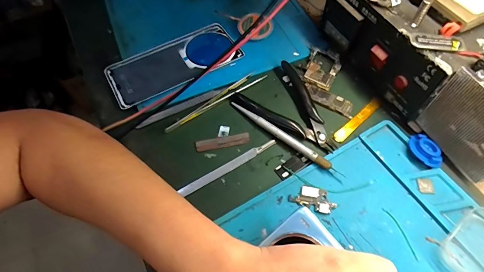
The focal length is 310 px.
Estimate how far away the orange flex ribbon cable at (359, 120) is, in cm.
33.6
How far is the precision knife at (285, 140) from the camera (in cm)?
32.3
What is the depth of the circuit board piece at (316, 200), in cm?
29.0
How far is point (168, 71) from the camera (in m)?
0.374
